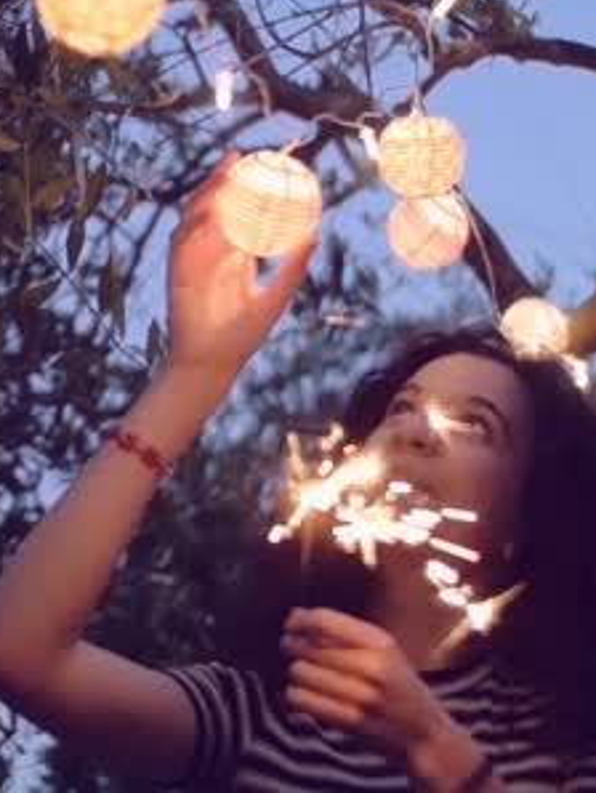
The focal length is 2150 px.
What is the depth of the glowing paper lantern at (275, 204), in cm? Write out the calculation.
Opposite edges: (267, 149), (267, 259)
Real span ~ 9.4 cm
Span in pixels = 259 - 149 = 110 px
Depth = focal length * real span / span in pixels = 2150 * 9.4 / 110 = 183.7 cm
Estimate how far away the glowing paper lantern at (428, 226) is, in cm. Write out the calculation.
Opposite edges: (386, 231), (470, 231)
Real span ~ 9.7 cm
Span in pixels = 470 - 386 = 84 px
Depth = focal length * real span / span in pixels = 2150 * 9.7 / 84 = 248.3 cm
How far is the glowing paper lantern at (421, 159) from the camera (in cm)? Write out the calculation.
Opposite edges: (376, 153), (466, 153)
Real span ~ 9.2 cm
Span in pixels = 466 - 376 = 90 px
Depth = focal length * real span / span in pixels = 2150 * 9.2 / 90 = 219.8 cm
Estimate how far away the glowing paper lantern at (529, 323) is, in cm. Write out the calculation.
Opposite edges: (498, 326), (569, 326)
Real span ~ 7.7 cm
Span in pixels = 569 - 498 = 71 px
Depth = focal length * real span / span in pixels = 2150 * 7.7 / 71 = 233.2 cm
